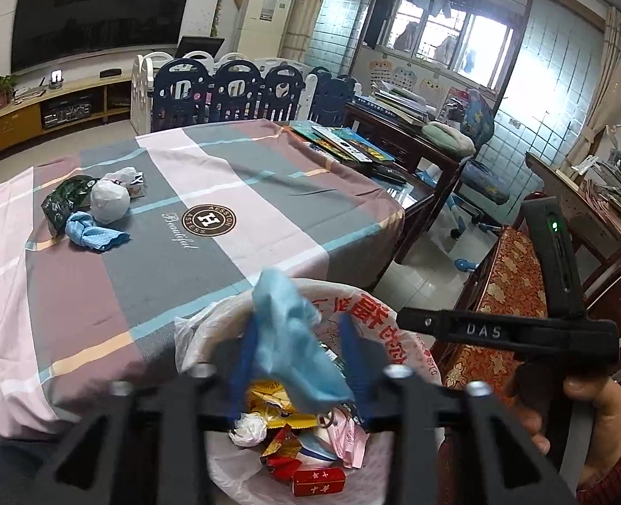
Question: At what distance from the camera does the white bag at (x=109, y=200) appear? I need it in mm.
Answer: Maybe 300 millimetres.

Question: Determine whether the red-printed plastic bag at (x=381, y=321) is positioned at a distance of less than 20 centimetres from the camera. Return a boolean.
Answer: False

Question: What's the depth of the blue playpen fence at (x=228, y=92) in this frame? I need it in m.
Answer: 1.482 metres or so.

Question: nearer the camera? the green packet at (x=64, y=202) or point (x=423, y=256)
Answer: The green packet at (x=64, y=202), it seems.

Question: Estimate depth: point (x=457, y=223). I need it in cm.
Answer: Depth: 157.6 centimetres.

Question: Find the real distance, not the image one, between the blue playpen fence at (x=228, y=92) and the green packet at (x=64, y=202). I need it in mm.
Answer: They're about 1536 millimetres apart.

